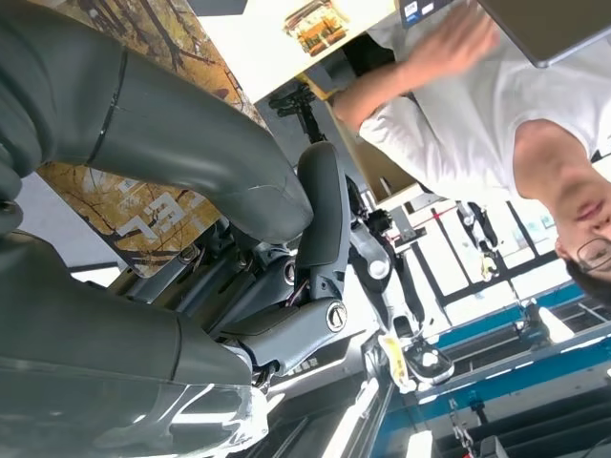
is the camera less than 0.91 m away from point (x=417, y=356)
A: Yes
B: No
B: No
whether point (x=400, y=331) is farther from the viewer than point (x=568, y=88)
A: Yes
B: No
A: Yes
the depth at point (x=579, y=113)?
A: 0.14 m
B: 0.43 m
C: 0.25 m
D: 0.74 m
D: 0.74 m
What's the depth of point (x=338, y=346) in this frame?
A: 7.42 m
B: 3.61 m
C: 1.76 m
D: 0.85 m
A: 7.42 m
